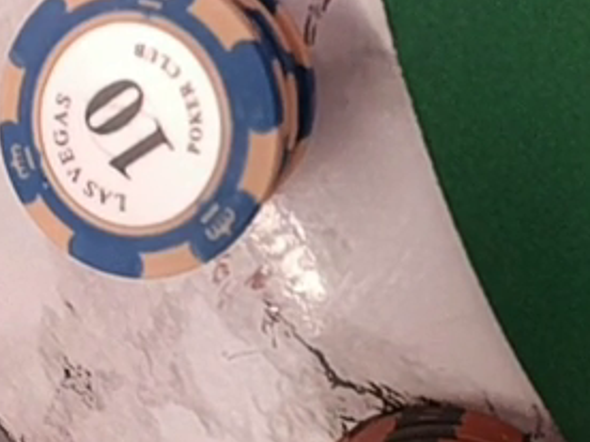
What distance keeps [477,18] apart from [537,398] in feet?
0.197

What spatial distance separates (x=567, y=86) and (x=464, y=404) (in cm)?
5.3

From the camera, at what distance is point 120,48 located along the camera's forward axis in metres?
0.087

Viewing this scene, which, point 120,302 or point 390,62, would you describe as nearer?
point 390,62

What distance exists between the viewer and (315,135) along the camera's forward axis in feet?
0.356

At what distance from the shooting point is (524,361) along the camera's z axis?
10.7 centimetres

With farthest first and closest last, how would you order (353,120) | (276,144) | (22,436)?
1. (22,436)
2. (353,120)
3. (276,144)

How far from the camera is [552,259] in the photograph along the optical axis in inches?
4.03

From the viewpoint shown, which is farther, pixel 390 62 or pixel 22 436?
pixel 22 436

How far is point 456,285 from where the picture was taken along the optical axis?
109 mm

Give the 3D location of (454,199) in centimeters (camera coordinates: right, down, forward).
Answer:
(2.3, -0.3, 10.4)

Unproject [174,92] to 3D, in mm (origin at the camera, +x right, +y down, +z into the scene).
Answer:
(-15, -15, 87)

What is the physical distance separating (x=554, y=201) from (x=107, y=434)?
0.090 meters

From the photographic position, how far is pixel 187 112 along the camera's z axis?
0.087m

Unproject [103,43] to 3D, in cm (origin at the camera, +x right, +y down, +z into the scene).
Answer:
(-2.4, -2.2, 8.8)

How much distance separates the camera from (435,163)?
103 mm

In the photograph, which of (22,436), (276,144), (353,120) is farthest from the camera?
(22,436)

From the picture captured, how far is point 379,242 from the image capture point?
0.110m

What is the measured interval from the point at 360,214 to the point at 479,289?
2.1 centimetres

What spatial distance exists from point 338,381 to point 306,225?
0.026m

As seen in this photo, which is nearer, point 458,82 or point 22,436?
point 458,82

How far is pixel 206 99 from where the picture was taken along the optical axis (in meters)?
0.086
